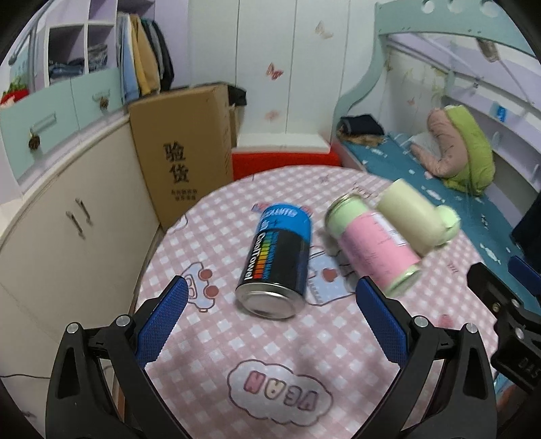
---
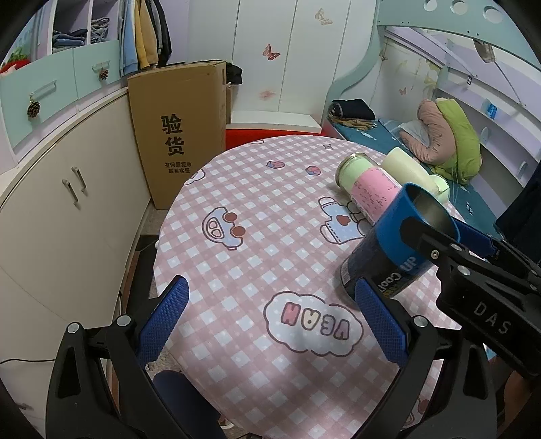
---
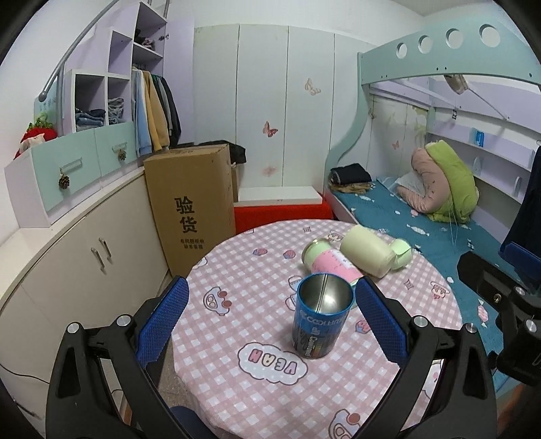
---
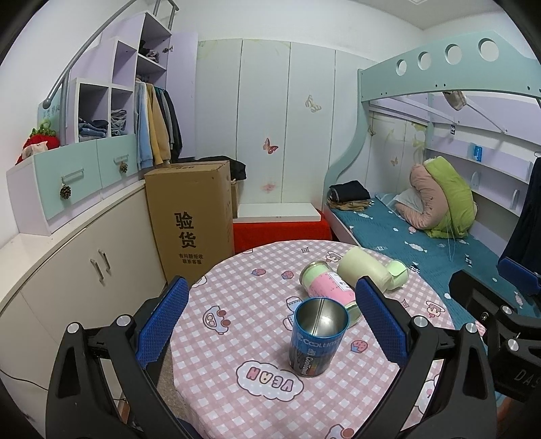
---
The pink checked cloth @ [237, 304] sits 380 millimetres from the camera.
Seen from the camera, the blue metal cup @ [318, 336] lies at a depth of 197 millimetres.
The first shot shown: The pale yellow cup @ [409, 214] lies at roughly 243 millimetres from the camera.
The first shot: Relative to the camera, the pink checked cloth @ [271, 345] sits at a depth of 180 millimetres.
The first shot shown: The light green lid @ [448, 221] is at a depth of 240 millimetres.
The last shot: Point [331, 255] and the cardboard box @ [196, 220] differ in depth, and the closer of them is point [331, 255].
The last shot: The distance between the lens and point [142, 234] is 989 millimetres.
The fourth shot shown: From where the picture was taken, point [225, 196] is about 1141 millimetres away.
